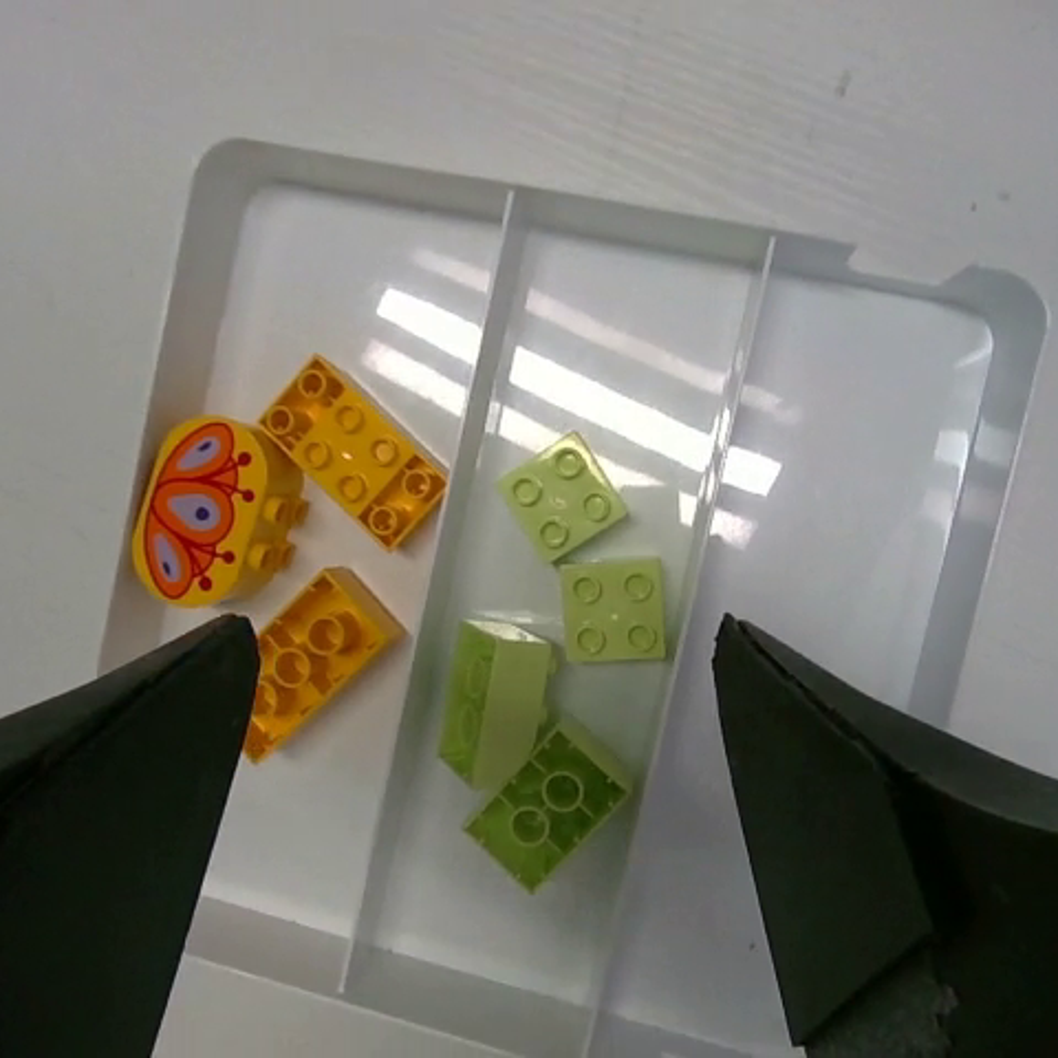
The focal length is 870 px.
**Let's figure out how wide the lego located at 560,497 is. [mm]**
31

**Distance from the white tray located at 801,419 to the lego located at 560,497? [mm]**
84

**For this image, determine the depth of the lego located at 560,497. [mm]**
274

